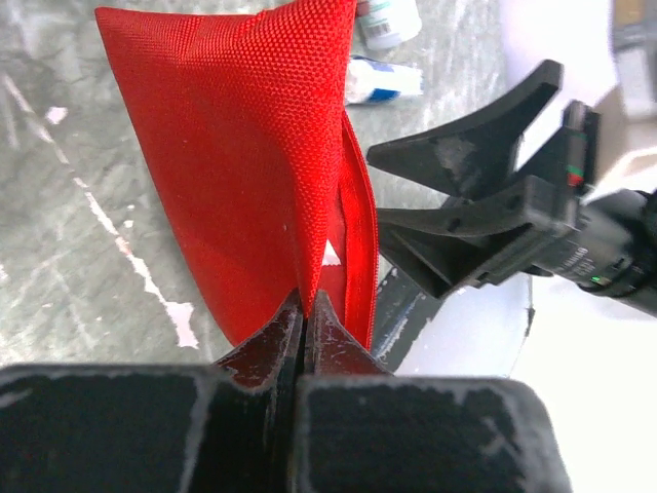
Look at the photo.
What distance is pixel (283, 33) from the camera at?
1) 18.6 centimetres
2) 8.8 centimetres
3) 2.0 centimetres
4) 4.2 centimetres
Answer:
2
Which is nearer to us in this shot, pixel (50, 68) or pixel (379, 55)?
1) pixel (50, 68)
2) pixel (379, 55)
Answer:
1
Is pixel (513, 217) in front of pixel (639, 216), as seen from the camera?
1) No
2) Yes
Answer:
2
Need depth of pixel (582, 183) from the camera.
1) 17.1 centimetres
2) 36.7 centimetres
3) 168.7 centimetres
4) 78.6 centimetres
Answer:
1
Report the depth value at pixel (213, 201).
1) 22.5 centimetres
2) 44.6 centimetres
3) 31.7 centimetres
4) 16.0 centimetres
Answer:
4
